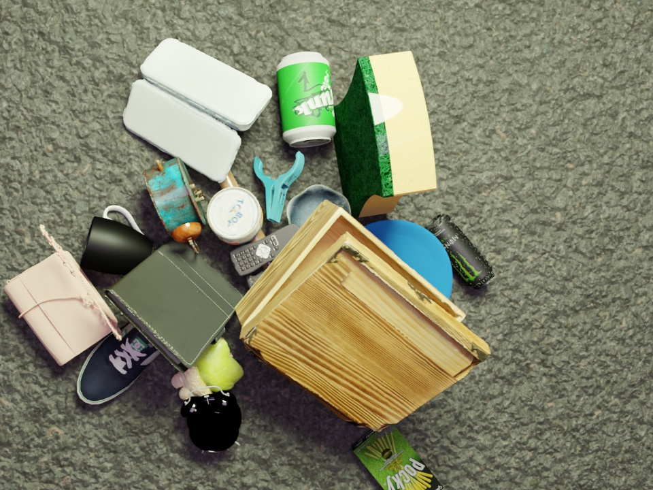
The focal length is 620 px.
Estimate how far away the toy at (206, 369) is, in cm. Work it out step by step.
Edges: (180, 398), (232, 355)
Actual size ~ 11.1 cm
Size in the image = sqrt((232 - 180)**2 + (398 - 355)**2) = 67 px
Distance from the camera = focal length * actual size / size in the image = 620 * 11.1 / 67 = 102.7 cm
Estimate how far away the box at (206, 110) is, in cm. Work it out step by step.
Edges: (140, 65), (250, 127)
Actual size ~ 20.1 cm
Size in the image = sqrt((250 - 140)**2 + (127 - 65)**2) = 126 px
Distance from the camera = focal length * actual size / size in the image = 620 * 20.1 / 126 = 98.9 cm
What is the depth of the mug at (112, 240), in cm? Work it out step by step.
Edges: (81, 267), (136, 223)
Actual size ~ 11.2 cm
Size in the image = sqrt((136 - 81)**2 + (267 - 223)**2) = 70 px
Distance from the camera = focal length * actual size / size in the image = 620 * 11.2 / 70 = 99.2 cm
